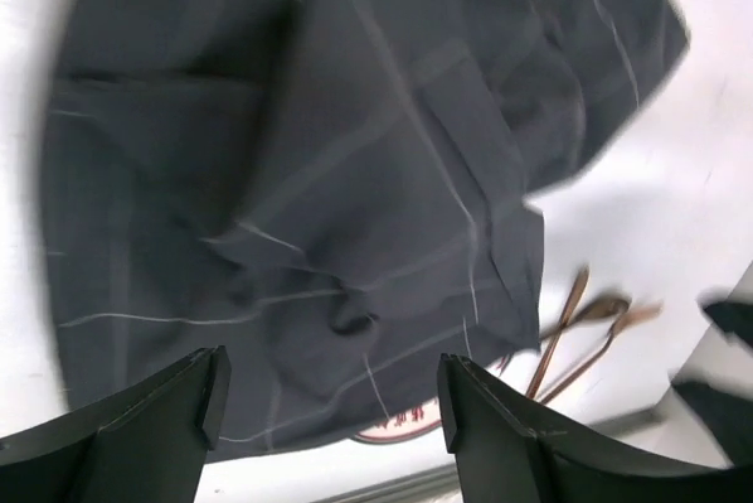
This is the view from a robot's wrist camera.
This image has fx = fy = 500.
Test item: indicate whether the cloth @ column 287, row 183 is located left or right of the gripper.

Left, no doubt.

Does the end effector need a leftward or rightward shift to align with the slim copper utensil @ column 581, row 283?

That's right.

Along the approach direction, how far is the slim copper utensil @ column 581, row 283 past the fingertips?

Approx. 23.5 centimeters.

